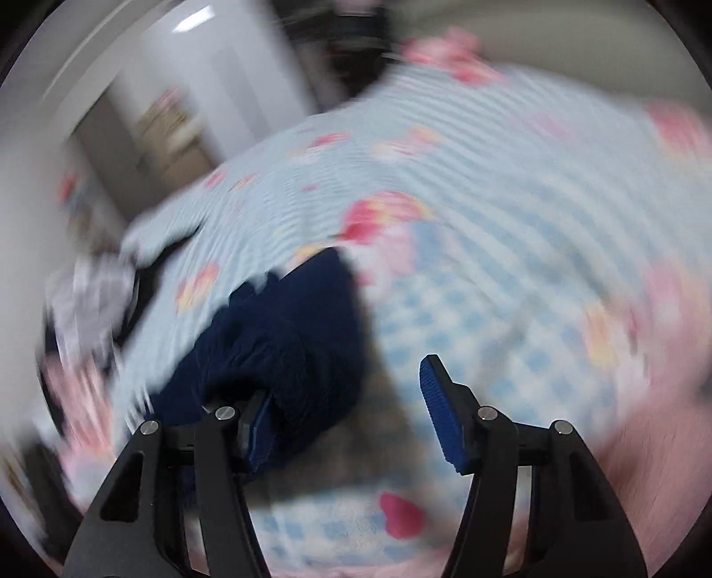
- How far does the camera sit from the surface at x=172, y=94 in inches? Tell me briefly.
- 51.5 inches.
- How far does the camera sit from the surface at x=440, y=323 in inches? Tell me briefly.
- 7.4 inches.
- How far does the camera sit from the surface at x=426, y=280 in inches? Tell me briefly.
- 8.8 inches.
- How far does the camera sit from the surface at x=267, y=489 in inches? Tell me briefly.
- 5.8 inches.
- How far does the camera sit from the surface at x=510, y=107 in inches? Tell me briefly.
- 14.4 inches.
- How far does the camera sit from the surface at x=527, y=403 in inches? Tell me briefly.
- 5.1 inches.
- how far is the surface at x=510, y=107 from the surface at x=426, y=280 in real life
(Unit: inches) Tell me briefly.
- Around 17.1 inches.
- Tell me if the surface at x=465, y=351 is nearer to the camera than 3 inches.
- no
